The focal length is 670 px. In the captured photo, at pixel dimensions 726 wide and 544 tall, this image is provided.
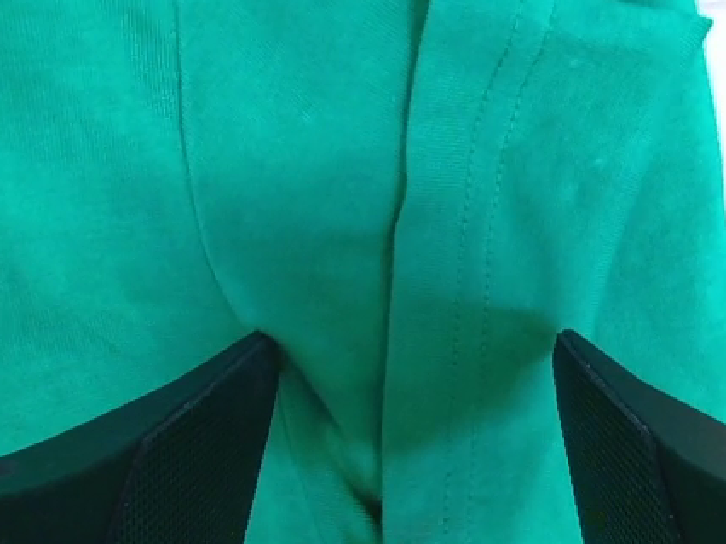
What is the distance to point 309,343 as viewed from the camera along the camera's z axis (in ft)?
0.49

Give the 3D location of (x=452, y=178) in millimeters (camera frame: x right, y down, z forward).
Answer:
(19, -20, 139)

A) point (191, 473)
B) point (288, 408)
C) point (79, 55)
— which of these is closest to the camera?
point (191, 473)

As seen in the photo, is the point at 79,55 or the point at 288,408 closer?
the point at 79,55

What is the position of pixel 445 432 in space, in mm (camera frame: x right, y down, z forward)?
(19, 37, 153)

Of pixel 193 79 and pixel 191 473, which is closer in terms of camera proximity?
pixel 191 473

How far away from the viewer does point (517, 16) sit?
13.3 cm

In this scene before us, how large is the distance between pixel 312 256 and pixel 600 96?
7.1cm

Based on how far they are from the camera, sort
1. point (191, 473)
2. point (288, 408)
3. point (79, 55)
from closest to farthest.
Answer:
point (191, 473)
point (79, 55)
point (288, 408)

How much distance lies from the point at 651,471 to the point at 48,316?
12.2cm

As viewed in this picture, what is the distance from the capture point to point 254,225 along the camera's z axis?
0.14 metres

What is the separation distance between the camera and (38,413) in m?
0.15

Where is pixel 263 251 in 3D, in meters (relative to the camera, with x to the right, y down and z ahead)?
(-0.021, -0.004, 0.143)

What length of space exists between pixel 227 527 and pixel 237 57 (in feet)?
0.29

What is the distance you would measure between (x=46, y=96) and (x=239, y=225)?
0.144 ft

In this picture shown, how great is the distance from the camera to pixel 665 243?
14.8 cm

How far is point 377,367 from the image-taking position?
15.2cm

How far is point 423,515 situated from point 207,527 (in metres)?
0.07

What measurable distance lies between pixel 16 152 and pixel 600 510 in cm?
12.7

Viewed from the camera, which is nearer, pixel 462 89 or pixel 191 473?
pixel 191 473

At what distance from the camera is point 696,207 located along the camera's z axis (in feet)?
0.48

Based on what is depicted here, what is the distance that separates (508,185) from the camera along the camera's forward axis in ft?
0.46

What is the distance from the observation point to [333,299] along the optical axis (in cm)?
14.7
